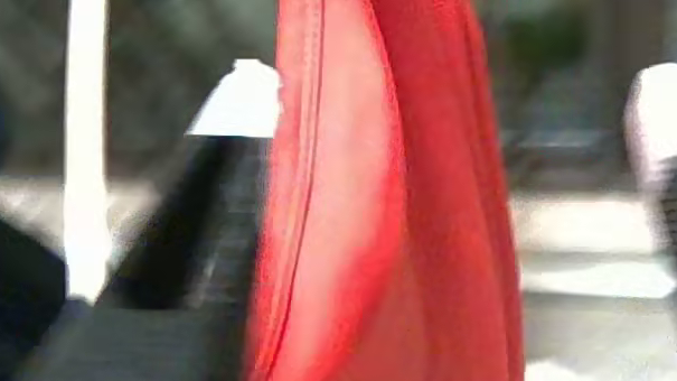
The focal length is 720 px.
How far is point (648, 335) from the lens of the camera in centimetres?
129.3

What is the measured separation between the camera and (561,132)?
1.138 m

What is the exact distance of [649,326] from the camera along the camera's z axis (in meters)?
1.301

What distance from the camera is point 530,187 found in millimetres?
1208

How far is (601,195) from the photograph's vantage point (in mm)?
1159

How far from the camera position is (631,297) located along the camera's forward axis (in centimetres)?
132.4
